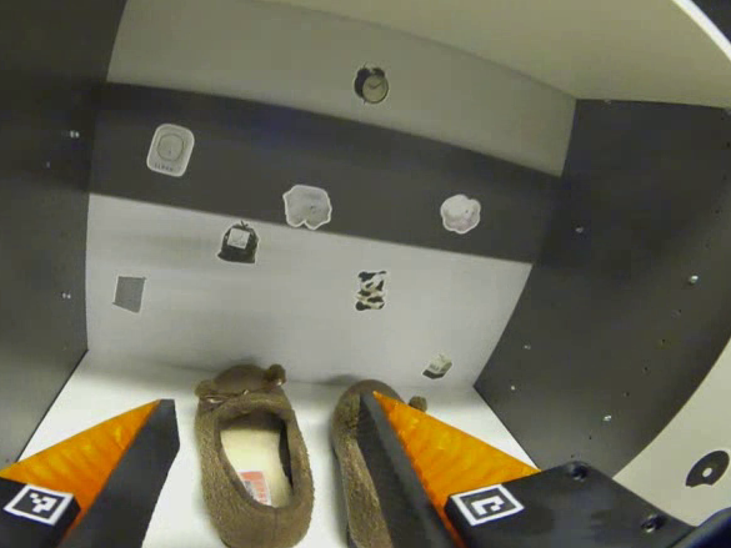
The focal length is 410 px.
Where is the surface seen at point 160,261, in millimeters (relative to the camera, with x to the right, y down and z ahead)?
(-212, -11, 376)

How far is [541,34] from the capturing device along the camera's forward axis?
26.5 centimetres

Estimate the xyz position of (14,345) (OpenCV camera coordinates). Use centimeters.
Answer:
(-26.4, 7.6, 21.8)

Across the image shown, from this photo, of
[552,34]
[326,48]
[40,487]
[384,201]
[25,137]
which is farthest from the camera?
[384,201]

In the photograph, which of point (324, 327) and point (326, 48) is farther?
point (324, 327)

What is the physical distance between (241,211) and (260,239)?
38 millimetres

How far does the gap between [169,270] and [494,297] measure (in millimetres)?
396

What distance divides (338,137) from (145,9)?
0.824ft

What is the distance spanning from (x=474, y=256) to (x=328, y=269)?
0.582 ft

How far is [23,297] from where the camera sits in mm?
228

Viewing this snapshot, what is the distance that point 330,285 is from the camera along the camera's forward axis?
1.435 feet

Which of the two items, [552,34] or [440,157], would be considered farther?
[440,157]

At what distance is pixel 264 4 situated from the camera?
29.3 cm

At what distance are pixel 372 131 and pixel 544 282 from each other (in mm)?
299

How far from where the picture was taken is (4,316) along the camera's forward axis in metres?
0.202

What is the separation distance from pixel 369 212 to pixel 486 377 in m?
0.331

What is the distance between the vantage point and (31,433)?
24.6 cm

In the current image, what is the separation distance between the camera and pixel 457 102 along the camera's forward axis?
0.388 meters

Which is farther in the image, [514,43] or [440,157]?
[440,157]

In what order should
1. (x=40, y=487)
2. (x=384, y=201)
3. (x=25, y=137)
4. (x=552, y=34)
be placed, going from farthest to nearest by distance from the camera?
1. (x=384, y=201)
2. (x=552, y=34)
3. (x=25, y=137)
4. (x=40, y=487)

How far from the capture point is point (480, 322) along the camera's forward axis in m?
0.518

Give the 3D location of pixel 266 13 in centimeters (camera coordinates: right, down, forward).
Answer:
(-8.0, -28.4, 29.8)

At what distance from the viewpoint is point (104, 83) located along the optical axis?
11.14 inches
